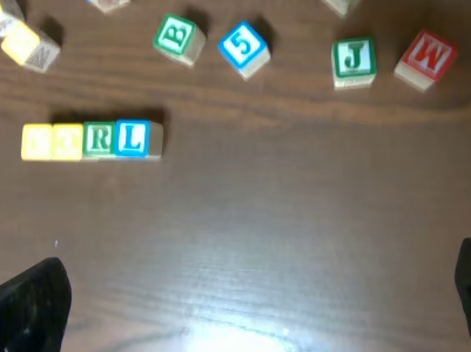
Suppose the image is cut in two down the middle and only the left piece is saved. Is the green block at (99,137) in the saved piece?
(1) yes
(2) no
(1) yes
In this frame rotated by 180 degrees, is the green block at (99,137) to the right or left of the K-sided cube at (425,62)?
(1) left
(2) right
(2) right
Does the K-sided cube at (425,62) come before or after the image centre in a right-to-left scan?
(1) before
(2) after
(1) before
